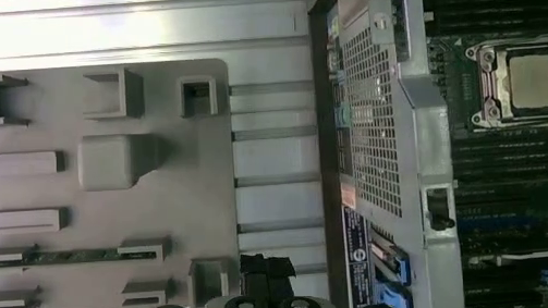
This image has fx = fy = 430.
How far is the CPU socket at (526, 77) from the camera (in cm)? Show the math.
True size ~ 7.2 cm
Opposite edges: (523, 39), (531, 125)
Apparent size = sqrt((531 - 523)**2 + (125 - 39)**2) = 86 px
Distance from the camera = focal length * true size / apparent size = 430 * 7.2 / 86 = 36.0 cm
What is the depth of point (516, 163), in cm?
35.7
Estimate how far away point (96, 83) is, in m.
0.365
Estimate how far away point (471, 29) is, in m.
0.361
